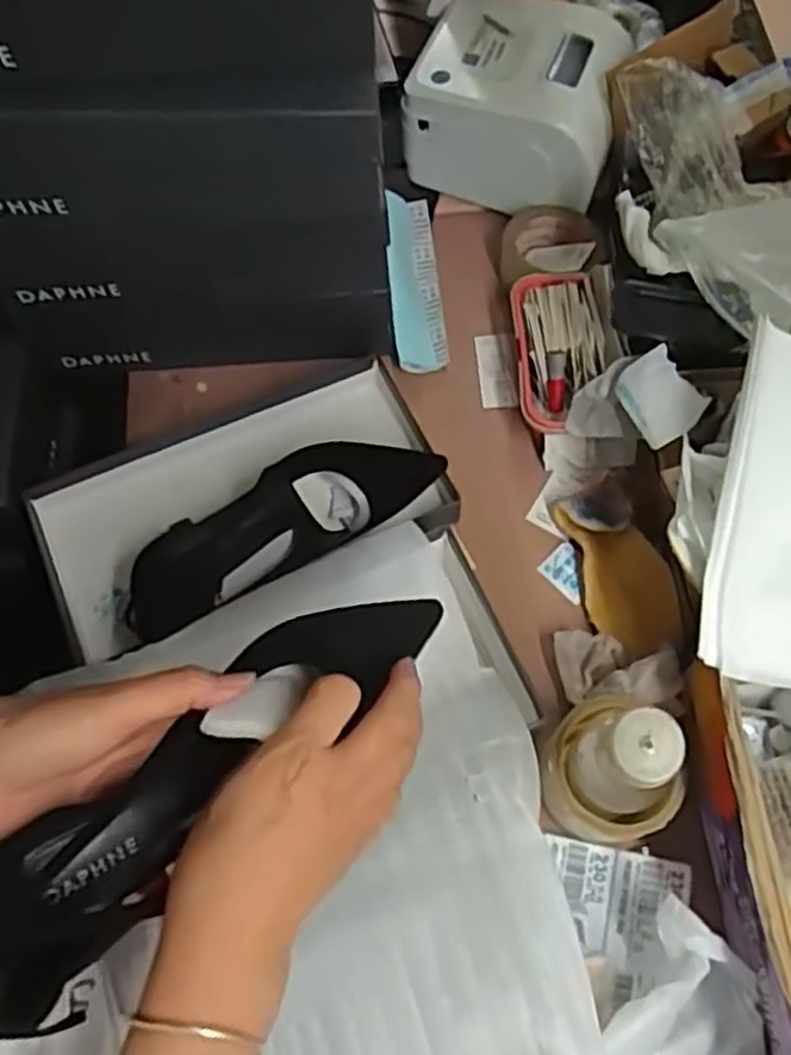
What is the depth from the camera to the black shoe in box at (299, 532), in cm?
65.0
